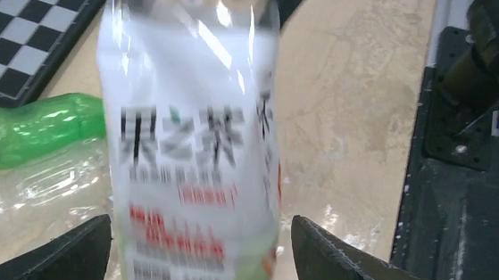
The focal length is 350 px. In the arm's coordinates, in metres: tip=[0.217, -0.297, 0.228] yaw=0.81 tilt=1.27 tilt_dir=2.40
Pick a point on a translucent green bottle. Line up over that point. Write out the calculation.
Translucent green bottle: pixel (35, 128)
Where the gripper would land: (199, 224)
Error right in the image ~ -0.179 m
Error up in the image ~ 0.136 m
Image right, in the arm's axes = (cos(yaw), sin(yaw)) = (cos(0.81), sin(0.81)) = (0.689, 0.724)
Image up, in the arm's axes = (-sin(yaw), cos(yaw)) = (-0.724, 0.689)
Move = error right * image right + error up * image up = -0.179 * (0.689, 0.724) + 0.136 * (-0.724, 0.689) = (-0.222, -0.036) m
Goal = tip + move = (0.217, -0.297) + (-0.222, -0.036) = (-0.005, -0.333) m
Length of the move = sqrt((-0.222)**2 + (-0.036)**2) = 0.225 m
Already lined up (within 0.02 m)? 0.225 >= 0.02, so no
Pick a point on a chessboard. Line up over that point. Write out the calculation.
Chessboard: pixel (7, 21)
Where the gripper would land: (199, 224)
Error right in the image ~ -0.268 m
Error up in the image ~ 0.312 m
Image right, in the arm's axes = (cos(yaw), sin(yaw)) = (cos(0.81), sin(0.81)) = (0.689, 0.724)
Image up, in the arm's axes = (-sin(yaw), cos(yaw)) = (-0.724, 0.689)
Move = error right * image right + error up * image up = -0.268 * (0.689, 0.724) + 0.312 * (-0.724, 0.689) = (-0.411, 0.021) m
Goal = tip + move = (0.217, -0.297) + (-0.411, 0.021) = (-0.194, -0.276) m
Length of the move = sqrt((-0.411)**2 + 0.021**2) = 0.412 m
Already lined up (within 0.02 m)? 0.412 >= 0.02, so no
